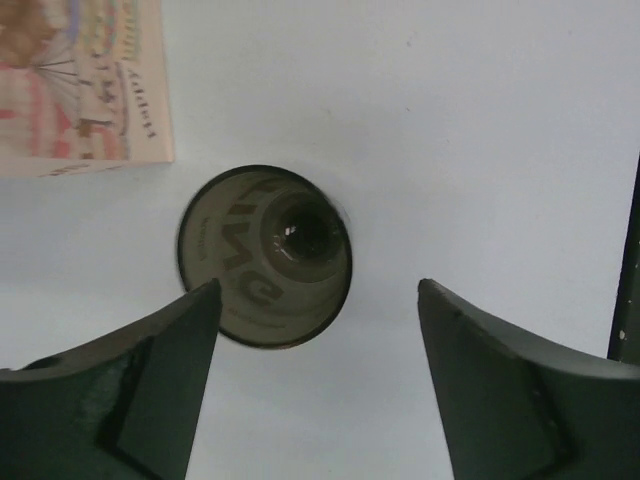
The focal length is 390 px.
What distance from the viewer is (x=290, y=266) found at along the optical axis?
0.274 m

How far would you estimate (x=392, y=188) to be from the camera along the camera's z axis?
10.12 inches

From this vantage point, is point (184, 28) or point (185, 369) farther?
point (184, 28)

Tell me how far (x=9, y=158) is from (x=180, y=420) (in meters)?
0.150

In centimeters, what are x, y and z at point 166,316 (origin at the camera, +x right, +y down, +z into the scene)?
(-4.2, 2.0, 10.5)

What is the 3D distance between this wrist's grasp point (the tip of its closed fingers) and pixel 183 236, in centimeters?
8.1

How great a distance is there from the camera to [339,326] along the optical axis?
0.279 meters

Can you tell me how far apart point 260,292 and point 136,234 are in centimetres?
13.3

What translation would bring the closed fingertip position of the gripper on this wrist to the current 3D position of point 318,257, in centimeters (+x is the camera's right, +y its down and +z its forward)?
(-0.2, -0.8, 12.4)

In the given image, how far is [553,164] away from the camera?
0.235 metres

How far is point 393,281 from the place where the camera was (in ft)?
0.873

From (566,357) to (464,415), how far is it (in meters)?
0.036

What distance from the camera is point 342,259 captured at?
266mm

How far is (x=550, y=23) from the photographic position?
22.4 centimetres

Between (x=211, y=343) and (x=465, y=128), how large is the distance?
0.197 meters

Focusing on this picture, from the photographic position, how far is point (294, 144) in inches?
10.49

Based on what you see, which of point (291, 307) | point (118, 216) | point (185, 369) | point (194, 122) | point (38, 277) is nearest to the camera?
point (185, 369)

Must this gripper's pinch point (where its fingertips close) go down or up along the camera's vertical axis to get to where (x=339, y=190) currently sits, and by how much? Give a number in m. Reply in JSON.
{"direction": "up", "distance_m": 0.053}

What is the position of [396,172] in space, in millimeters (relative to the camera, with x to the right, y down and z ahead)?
(48, -46, 255)

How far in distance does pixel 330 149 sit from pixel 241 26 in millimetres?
103

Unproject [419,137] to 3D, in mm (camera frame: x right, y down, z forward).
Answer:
(61, -67, 249)

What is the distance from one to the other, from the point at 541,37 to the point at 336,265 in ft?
0.606

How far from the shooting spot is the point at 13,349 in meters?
0.350

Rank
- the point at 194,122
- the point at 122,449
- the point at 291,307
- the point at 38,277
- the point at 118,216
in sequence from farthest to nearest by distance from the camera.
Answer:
the point at 38,277 → the point at 118,216 → the point at 194,122 → the point at 291,307 → the point at 122,449

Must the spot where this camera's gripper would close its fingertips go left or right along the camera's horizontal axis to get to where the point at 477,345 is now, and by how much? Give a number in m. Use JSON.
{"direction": "right", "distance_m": 0.038}

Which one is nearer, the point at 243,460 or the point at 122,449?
the point at 122,449

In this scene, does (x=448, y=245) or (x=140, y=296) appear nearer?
(x=448, y=245)
